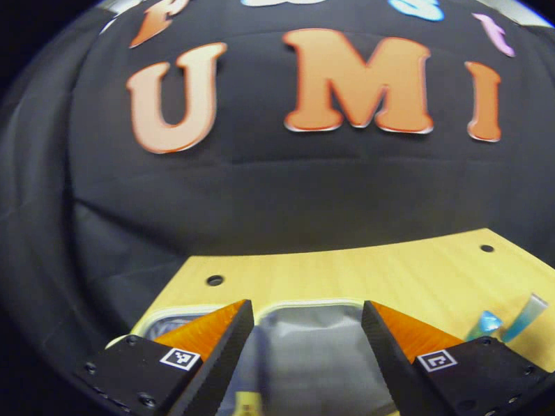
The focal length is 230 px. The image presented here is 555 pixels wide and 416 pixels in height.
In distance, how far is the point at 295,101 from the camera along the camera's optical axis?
1.570 feet

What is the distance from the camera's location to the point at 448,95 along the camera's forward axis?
0.409m

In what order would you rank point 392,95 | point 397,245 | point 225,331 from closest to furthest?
1. point 225,331
2. point 392,95
3. point 397,245

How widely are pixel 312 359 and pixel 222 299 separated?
30.0 cm

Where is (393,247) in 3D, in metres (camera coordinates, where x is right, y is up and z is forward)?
(0.363, -0.144, 0.624)

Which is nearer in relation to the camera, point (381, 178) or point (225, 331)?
point (225, 331)

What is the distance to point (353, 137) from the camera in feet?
1.677

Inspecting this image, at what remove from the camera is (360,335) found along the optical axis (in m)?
0.329

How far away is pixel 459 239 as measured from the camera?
1.872 ft

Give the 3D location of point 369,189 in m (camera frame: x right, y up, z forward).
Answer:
(0.253, 0.058, 0.574)

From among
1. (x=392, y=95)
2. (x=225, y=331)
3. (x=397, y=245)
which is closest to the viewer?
(x=225, y=331)

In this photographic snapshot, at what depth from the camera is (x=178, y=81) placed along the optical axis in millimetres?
453

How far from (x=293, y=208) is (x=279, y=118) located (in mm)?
272

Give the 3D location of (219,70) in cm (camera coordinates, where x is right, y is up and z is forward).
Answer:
(-16.1, 38.8, 44.7)

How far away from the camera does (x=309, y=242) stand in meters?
0.654

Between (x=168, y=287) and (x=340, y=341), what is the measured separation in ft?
1.653

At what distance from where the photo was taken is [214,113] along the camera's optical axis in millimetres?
501

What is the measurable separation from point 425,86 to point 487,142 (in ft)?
1.063

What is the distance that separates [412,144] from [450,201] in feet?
0.878

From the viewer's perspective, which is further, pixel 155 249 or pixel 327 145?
pixel 155 249

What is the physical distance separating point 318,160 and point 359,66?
0.299 m

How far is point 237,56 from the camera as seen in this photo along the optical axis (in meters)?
0.429
